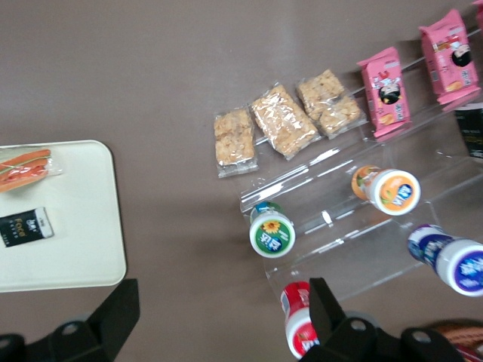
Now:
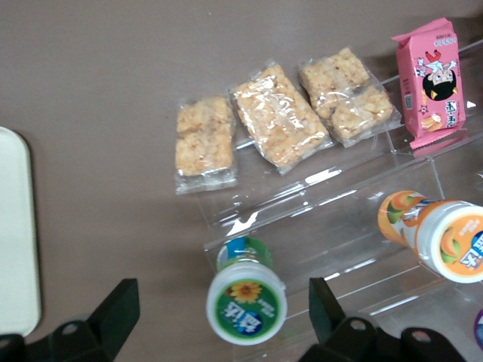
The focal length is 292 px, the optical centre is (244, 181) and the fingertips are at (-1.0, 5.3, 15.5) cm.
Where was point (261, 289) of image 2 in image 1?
[280, 224]
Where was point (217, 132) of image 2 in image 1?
[243, 134]
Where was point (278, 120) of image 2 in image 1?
[283, 123]
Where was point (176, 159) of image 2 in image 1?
[216, 154]
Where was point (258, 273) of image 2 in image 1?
[277, 216]
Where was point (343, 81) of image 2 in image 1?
[326, 94]
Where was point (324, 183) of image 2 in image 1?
[317, 164]
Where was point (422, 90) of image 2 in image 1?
[378, 98]
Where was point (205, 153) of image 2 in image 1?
[236, 149]
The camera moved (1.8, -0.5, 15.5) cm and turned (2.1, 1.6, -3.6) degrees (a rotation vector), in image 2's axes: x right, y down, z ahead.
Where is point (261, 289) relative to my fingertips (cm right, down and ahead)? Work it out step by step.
Match in image 1: (280, 224)
Lens distortion: small
Corrected for the turn = (280, 224) rotated by (-2.1, -1.6, 3.6) degrees = (269, 237)
Shift in y = 237 - 289 = -52 px
Pixels from centre = 237 - 181 = 56 px
Depth = (focal length · move down - pixels from centre · move ahead) / shift = (292 · (-0.5) - 56 · 15.5) / (-52) = (-146 - 868) / (-52) = -1014 / (-52) = 19.5 cm
Right of the camera = (x - centre x) · depth / focal length = (261 - 244) · 19.5 / 292 = 1.1 cm
Down from the camera = (y - centre y) · depth / focal length = (289 - 181) · 19.5 / 292 = 7.2 cm
From the fingertips = (right, down, depth) - fingertips = (1.1, 7.2, 19.5) - (-1.0, 5.3, 15.5) = (2.1, 1.9, 4.0) cm
Between the fingers? no
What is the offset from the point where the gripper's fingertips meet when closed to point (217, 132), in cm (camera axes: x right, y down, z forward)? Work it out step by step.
Match in image 1: (243, 134)
Lens distortion: small
Corrected for the turn = (243, 134) rotated by (-2.1, -1.6, 3.6) degrees = (237, 145)
Shift in x = 237 - 217 = 20 px
Pixels from centre = 237 - 244 = -7 px
Depth = (focal length · move right - pixels from centre · move ahead) / shift = (292 · 1.8 - (-7) · 15.5) / 20 = (525.6 - (-108.5)) / 20 = 634.1 / 20 = 31.7 cm
Right of the camera = (x - centre x) · depth / focal length = (217 - 244) · 31.7 / 292 = -2.9 cm
Down from the camera = (y - centre y) · depth / focal length = (132 - 181) · 31.7 / 292 = -5.3 cm
From the fingertips = (right, down, depth) - fingertips = (-2.9, -5.3, 31.7) - (-1.0, 5.3, 15.5) = (-1.9, -10.6, 16.2) cm
Between the fingers? no
